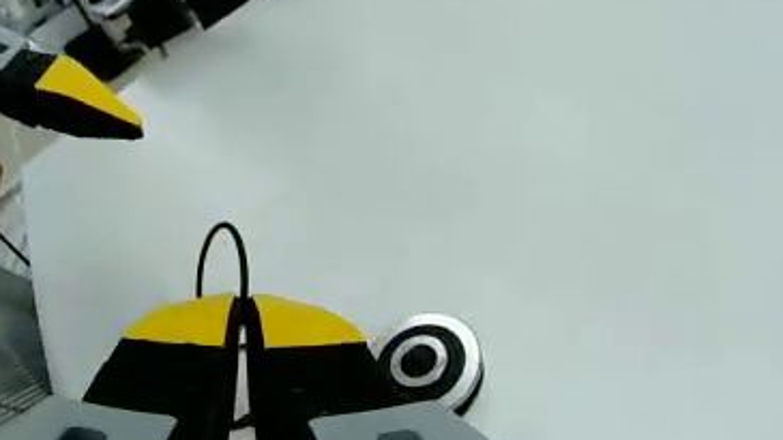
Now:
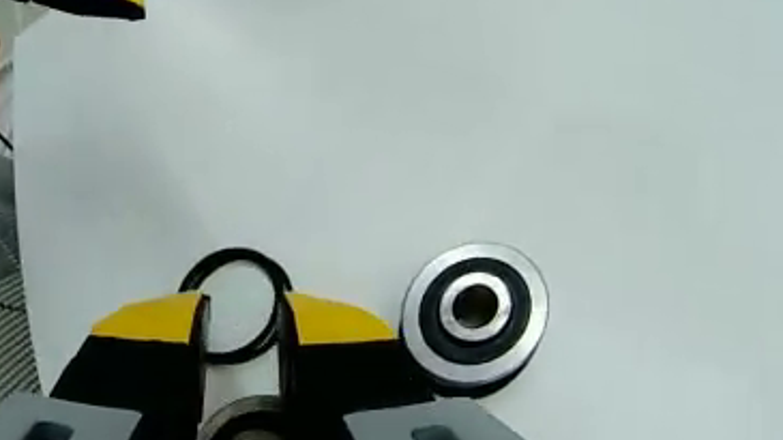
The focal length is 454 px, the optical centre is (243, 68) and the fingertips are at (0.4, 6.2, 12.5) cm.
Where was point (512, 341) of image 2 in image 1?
[451, 384]
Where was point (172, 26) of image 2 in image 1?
[171, 151]
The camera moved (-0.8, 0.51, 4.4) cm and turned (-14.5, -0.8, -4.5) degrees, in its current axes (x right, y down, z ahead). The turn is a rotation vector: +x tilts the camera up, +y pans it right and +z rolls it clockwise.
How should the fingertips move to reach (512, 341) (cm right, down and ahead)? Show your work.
Same point in image 1: (451, 384)
Lens distortion: too large to triangulate
Depth ≈ 8.6 cm
Right of the camera ≈ 6.9 cm
Down from the camera ≈ 7.0 cm
From the fingertips = (right, down, depth) − fingertips = (6.9, 7.0, 8.6) − (0.4, 6.2, 12.5) = (6.5, 0.8, -3.9) cm
If I closed now, would that point be between the fingertips? no
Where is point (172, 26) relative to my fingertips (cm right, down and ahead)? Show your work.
Same point in image 1: (171, 151)
Lens distortion: small
Without the rotation = (171, 151) rotated by (14.5, 0.8, 4.5) degrees = (177, 30)
Shift in x = 177 − 172 = 5 px, too small to triangulate
Depth ≈ 34.2 cm
Right of the camera = (x − centre x) × depth ÷ focal length = (172 − 243) × 34.2 ÷ 454 = -5.3 cm
Down from the camera = (y − centre y) × depth ÷ focal length = (26 − 68) × 34.2 ÷ 454 = -3.2 cm
From the fingertips = (right, down, depth) − fingertips = (-5.3, -3.2, 34.2) − (0.4, 6.2, 12.5) = (-5.7, -9.4, 21.7) cm
If I closed now, would that point be between the fingertips? no
